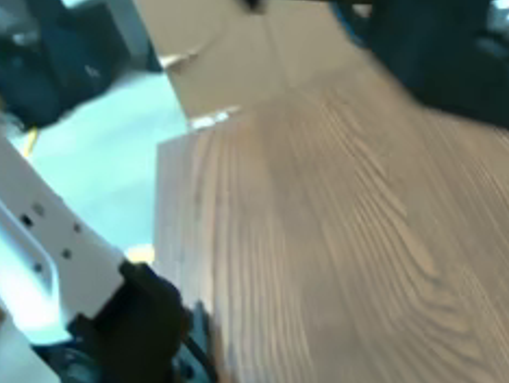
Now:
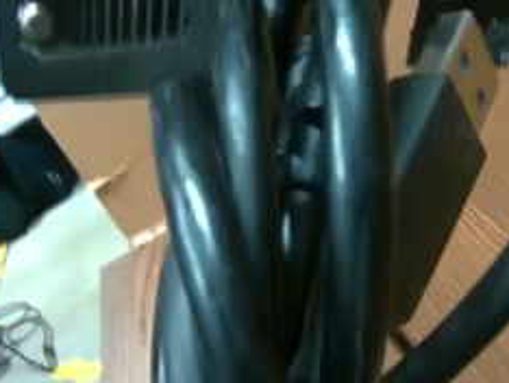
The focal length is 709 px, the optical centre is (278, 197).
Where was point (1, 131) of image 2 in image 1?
[66, 5]
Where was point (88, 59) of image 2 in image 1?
moved
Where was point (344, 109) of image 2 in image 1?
moved
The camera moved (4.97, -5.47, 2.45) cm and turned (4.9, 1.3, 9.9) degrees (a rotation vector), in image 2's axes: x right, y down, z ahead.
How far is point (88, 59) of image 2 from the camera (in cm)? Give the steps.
In image 1: it moved, so can't triangulate
Depth ≈ 14.1 cm
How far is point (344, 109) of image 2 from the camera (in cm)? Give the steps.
In image 1: it moved, so can't triangulate
Depth ≈ 7.4 cm
